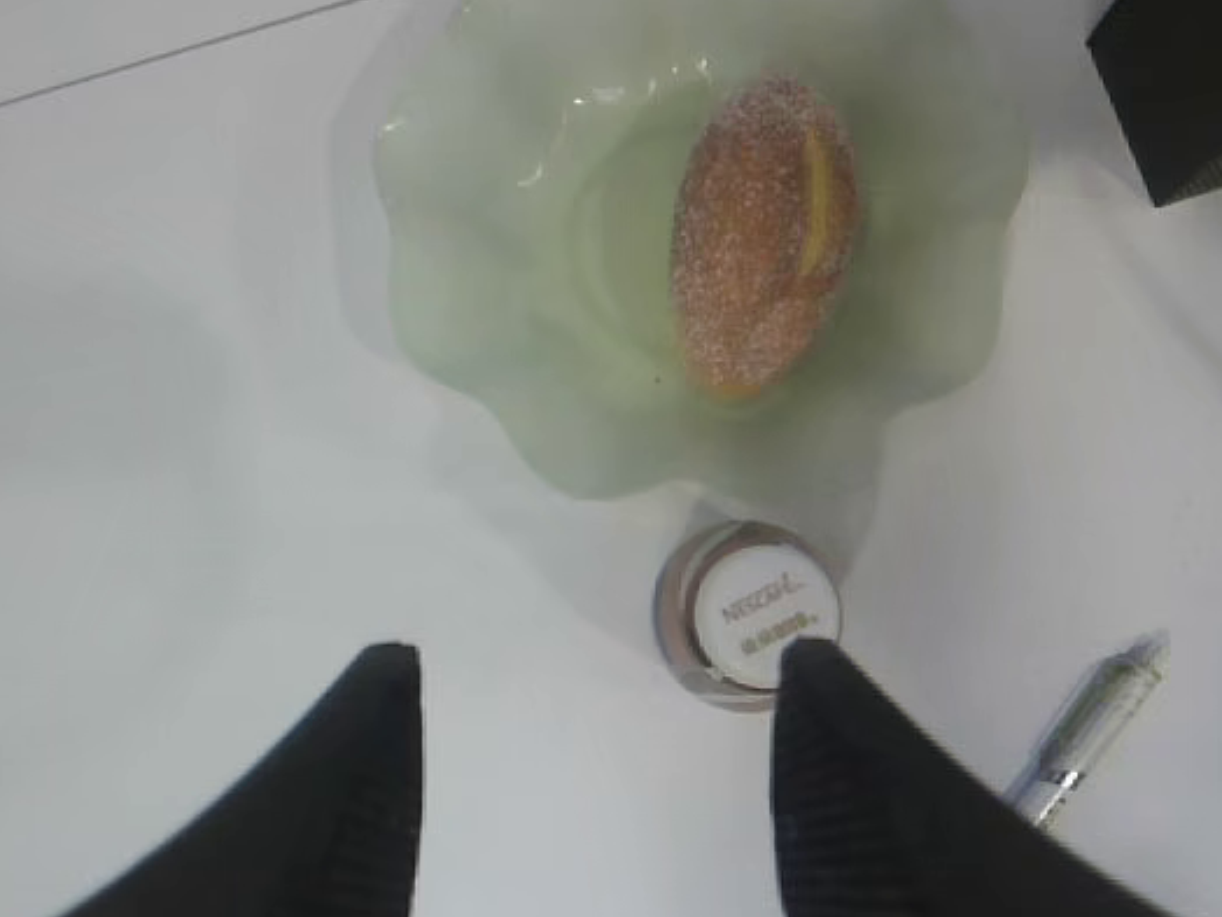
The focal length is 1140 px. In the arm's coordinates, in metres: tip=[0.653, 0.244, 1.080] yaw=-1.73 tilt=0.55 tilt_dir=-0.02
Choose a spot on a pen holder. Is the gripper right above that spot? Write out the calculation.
Pen holder: pixel (1204, 45)
Spot straight below the gripper: (650, 655)
Offset right in the picture ≈ 0.176 m
Offset up in the picture ≈ 0.193 m
Picture right, in the arm's axes = (cos(yaw), sin(yaw)) = (cos(-1.73), sin(-1.73)) = (-0.159, -0.987)
Picture up, in the arm's axes = (-sin(yaw), cos(yaw)) = (0.987, -0.159)
Move = offset right × picture right + offset up × picture up = 0.176 × (-0.159, -0.987) + 0.193 × (0.987, -0.159) = (0.163, -0.204) m
Target = tip + move = (0.653, 0.244) + (0.163, -0.204) = (0.816, 0.040) m
Length of the move = √(0.163² + (-0.204)²) = 0.261 m
Lined up (within 0.02 m)? 0.261 ≥ 0.02, so no
